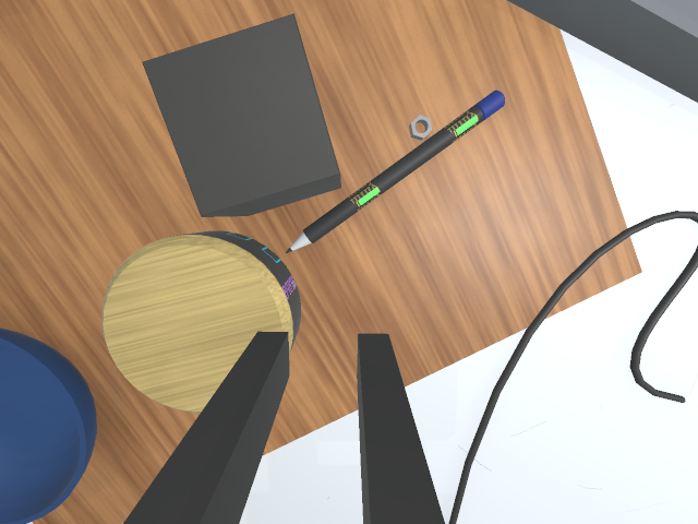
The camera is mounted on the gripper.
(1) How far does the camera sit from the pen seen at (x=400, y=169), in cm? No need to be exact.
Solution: About 14 centimetres from the camera.
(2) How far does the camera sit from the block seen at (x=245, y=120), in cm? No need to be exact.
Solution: About 9 centimetres from the camera.
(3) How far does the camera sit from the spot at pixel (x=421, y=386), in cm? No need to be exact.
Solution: About 17 centimetres from the camera.
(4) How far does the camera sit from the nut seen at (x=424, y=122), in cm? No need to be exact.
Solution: About 14 centimetres from the camera.
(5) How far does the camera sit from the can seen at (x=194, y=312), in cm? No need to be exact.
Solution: About 12 centimetres from the camera.
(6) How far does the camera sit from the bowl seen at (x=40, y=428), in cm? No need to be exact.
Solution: About 16 centimetres from the camera.
